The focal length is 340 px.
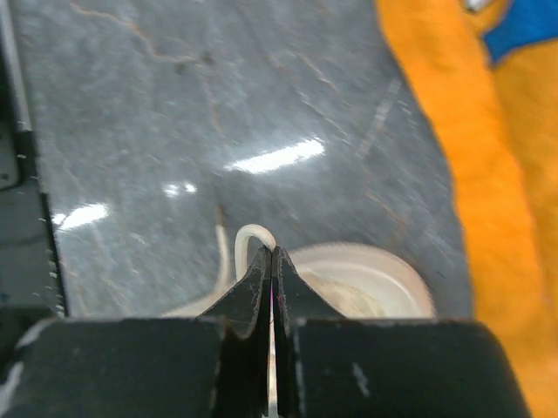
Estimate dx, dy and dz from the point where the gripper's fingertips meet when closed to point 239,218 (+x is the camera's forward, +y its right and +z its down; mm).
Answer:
(139, -30, -14)

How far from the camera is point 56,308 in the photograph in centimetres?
32.2

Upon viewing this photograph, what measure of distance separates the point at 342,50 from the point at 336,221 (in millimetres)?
138

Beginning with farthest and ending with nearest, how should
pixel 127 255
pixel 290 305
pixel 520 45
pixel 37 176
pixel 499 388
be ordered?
pixel 37 176 > pixel 127 255 > pixel 520 45 > pixel 290 305 > pixel 499 388

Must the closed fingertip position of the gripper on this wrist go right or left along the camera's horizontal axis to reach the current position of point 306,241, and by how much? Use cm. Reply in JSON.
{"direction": "right", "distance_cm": 2.5}

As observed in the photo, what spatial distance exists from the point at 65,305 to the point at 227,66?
0.268 m

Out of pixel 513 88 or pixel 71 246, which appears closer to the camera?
pixel 513 88

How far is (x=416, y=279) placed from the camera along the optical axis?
22.5cm

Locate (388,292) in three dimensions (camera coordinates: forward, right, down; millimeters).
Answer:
(213, 70, 52)

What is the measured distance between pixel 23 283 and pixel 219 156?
0.232 metres

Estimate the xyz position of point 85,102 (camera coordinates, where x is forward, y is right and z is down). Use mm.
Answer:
(321, -182, -102)

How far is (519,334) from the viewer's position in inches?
8.86

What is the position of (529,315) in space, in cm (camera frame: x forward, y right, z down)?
(22.1, 16.5, 7.0)

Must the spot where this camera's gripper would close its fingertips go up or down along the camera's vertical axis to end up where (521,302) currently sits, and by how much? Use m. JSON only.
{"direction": "down", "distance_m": 0.041}

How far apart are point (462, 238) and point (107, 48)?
35.0cm

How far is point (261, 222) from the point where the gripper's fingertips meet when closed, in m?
0.136

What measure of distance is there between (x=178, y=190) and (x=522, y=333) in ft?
0.916

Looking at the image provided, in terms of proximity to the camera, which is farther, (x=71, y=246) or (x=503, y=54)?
(x=71, y=246)

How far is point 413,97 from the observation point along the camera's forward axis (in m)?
0.261

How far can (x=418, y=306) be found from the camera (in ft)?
0.696

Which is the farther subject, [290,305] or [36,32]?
[36,32]

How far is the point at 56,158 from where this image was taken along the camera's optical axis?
32.6cm

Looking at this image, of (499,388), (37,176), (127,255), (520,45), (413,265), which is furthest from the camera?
(37,176)

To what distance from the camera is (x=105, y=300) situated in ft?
1.025

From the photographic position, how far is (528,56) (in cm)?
18.9

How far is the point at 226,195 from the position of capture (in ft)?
0.954

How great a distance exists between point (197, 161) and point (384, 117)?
15.9 cm
